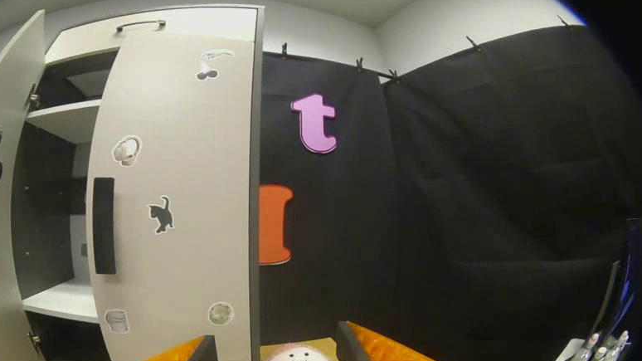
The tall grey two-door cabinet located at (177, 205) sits 34.7 centimeters from the camera.
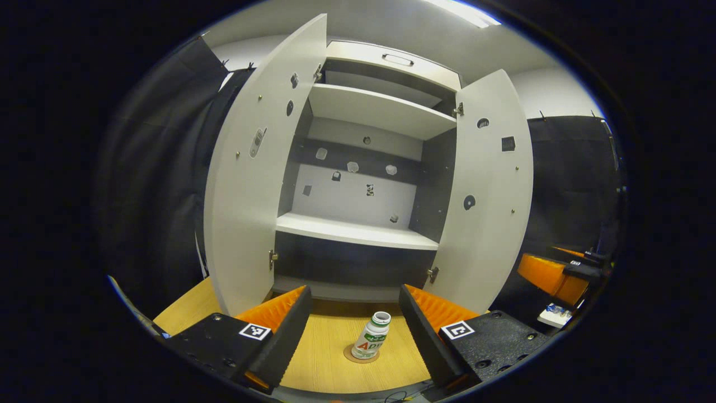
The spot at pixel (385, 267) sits 69.6 centimeters from the camera.
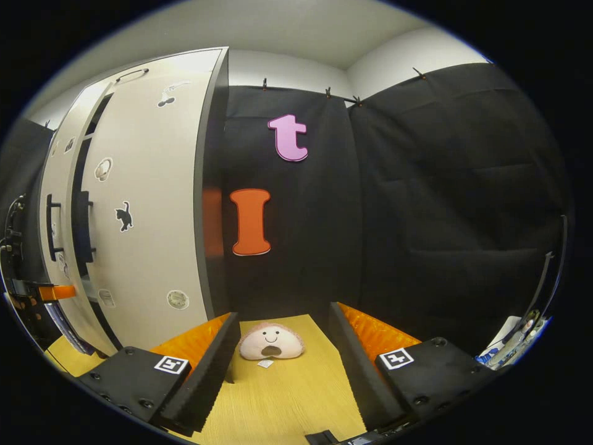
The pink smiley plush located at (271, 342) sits 50.1 centimeters from the camera.
